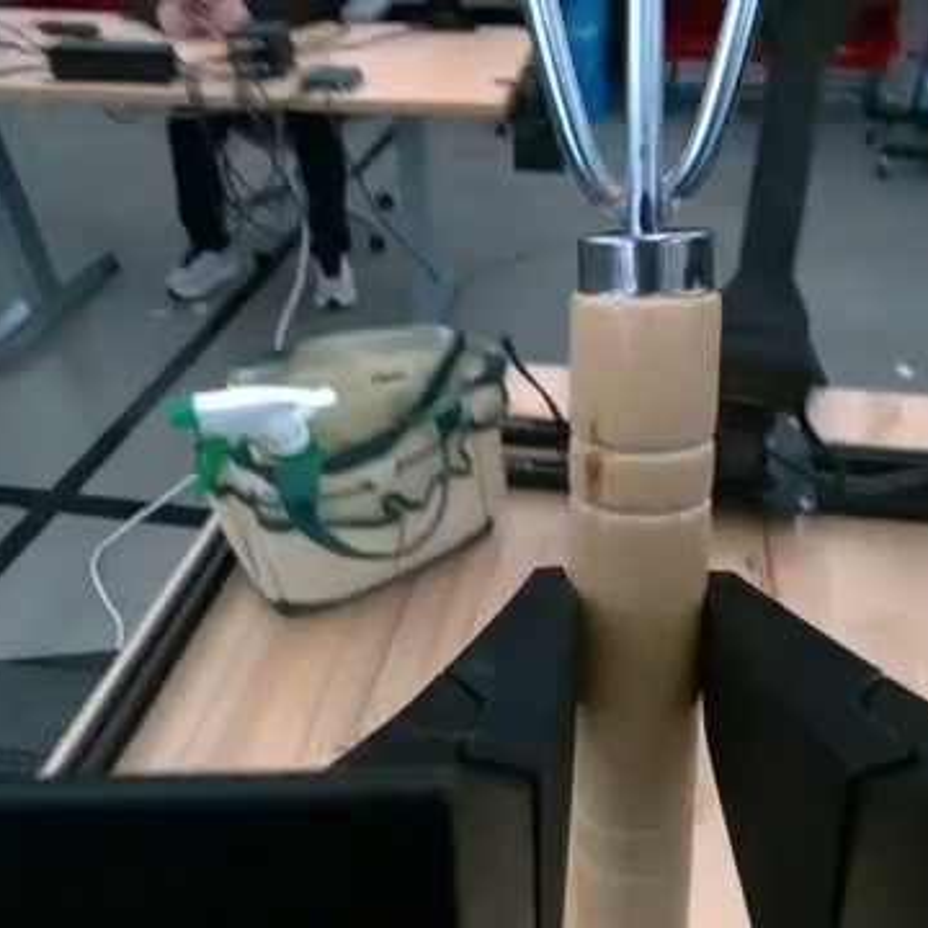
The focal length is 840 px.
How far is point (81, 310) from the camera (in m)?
2.633
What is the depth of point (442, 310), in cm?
258.4
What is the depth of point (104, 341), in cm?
248.1
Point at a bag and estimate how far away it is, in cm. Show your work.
Position in the image: (341, 514)
Endpoints: (216, 515), (505, 397)
Apparent span = √((505 − 216)² + (515 − 397)²) = 312 px
Real span ≈ 20.4 cm
Distance = focal length × real span / apparent span = 840 × 20.4 / 312 = 54.9 cm
